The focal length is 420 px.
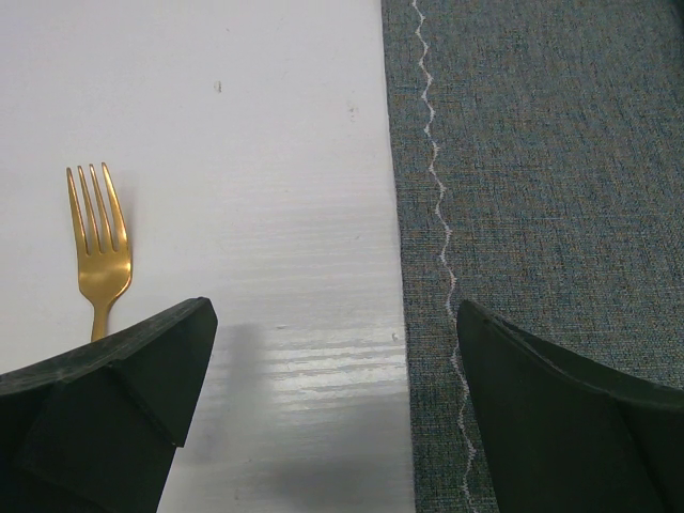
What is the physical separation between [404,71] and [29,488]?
22.7 cm

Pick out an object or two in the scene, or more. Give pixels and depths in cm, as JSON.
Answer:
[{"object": "placemat", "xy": [556, 160], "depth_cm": 20.4}, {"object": "fork", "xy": [102, 247], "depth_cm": 18.9}]

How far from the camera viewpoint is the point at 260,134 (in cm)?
21.4

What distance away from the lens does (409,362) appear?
0.569 feet

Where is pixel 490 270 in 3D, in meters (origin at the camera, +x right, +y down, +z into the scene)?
(0.064, 0.004, 0.186)

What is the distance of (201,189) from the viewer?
203 mm

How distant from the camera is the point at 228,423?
0.168 metres

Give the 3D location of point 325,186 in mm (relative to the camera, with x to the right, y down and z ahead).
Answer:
(-10, -36, 203)

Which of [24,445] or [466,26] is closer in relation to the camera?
[24,445]

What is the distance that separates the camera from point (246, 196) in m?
0.202

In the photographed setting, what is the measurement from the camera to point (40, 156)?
0.213 meters

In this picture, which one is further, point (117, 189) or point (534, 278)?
point (117, 189)

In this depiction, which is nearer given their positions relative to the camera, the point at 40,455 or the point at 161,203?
the point at 40,455

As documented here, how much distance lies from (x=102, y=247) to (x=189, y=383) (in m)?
0.097

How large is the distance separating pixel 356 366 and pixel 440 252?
0.206ft

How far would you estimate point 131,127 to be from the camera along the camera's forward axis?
217 mm

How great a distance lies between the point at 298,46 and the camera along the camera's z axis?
23.4 centimetres

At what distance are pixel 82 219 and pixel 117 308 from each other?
0.157ft
